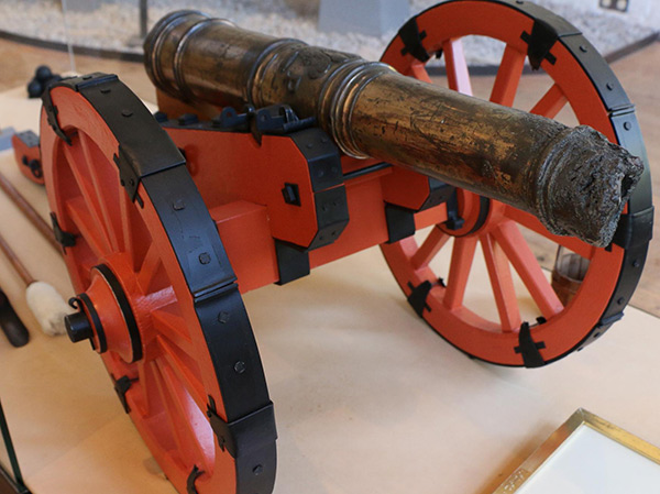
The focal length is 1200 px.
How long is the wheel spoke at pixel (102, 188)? About 0.21 m.
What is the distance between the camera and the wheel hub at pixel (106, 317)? Close to 1.99 m.
